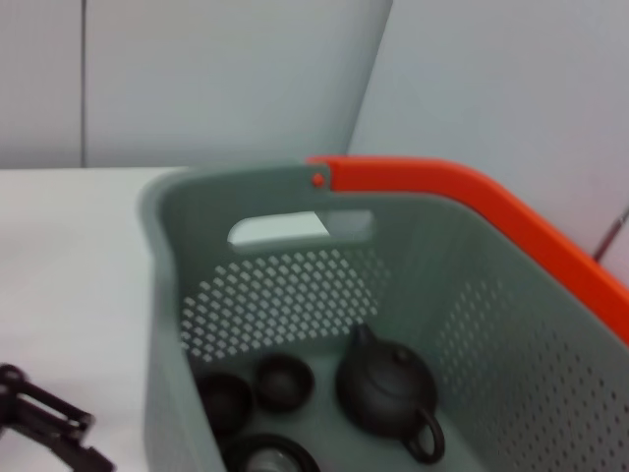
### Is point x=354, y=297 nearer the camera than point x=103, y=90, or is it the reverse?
point x=354, y=297

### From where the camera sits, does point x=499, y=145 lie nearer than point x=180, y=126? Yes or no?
yes

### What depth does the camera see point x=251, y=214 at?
382 mm

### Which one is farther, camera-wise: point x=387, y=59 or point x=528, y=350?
point x=387, y=59

